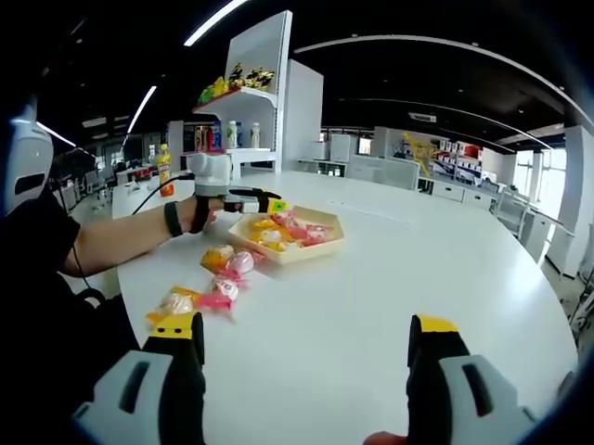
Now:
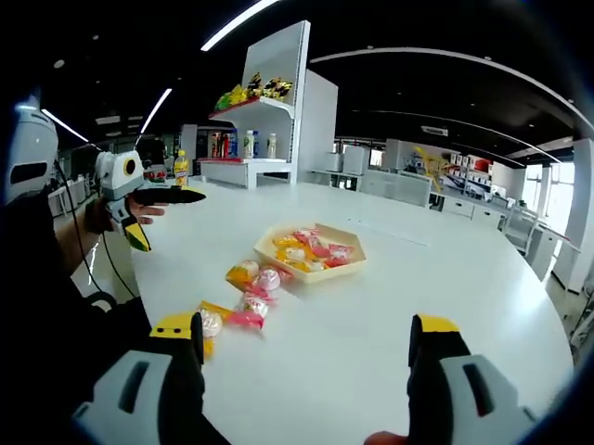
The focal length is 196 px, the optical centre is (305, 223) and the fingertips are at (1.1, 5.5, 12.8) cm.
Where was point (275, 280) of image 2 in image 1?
[247, 261]
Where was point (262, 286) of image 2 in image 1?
[234, 268]
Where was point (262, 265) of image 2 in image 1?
[236, 248]
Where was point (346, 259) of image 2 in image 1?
[324, 238]
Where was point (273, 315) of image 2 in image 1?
[244, 296]
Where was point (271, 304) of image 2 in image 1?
[242, 285]
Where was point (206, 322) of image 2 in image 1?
[176, 305]
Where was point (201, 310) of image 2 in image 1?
[172, 295]
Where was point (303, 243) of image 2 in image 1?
[280, 225]
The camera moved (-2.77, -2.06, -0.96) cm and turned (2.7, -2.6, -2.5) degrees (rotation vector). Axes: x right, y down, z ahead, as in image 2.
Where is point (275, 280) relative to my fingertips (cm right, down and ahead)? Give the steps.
In image 1: (247, 261)
Lens distortion: small
Corrected for the turn = (247, 261) rotated by (-2.7, 2.6, 2.5) degrees = (254, 268)
Shift in x = 254 - 275 = -21 px
Pixels from centre = 254 - 305 = -51 px
Depth = (focal length * move right - pixels from centre * move ahead) / shift = (196 * (-2.77) - (-51) * (-0.96)) / (-21) = (-542.92 - 48.96) / (-21) = -591.88 / (-21) = 28.2 cm
Right of the camera ≈ -4.6 cm
Down from the camera ≈ 8.6 cm
From the fingertips = (right, down, depth) - fingertips = (-4.6, 8.6, 28.2) - (1.1, 5.5, 12.8) = (-5.7, 3.1, 15.4) cm
Between the fingers? no
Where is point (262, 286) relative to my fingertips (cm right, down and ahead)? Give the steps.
In image 1: (234, 268)
Lens distortion: too large to triangulate
Estimated depth ≈ 26.5 cm
Right of the camera ≈ -6.2 cm
Down from the camera ≈ 9.1 cm
From the fingertips = (right, down, depth) - fingertips = (-6.2, 9.1, 26.5) - (1.1, 5.5, 12.8) = (-7.3, 3.6, 13.7) cm
Between the fingers? no
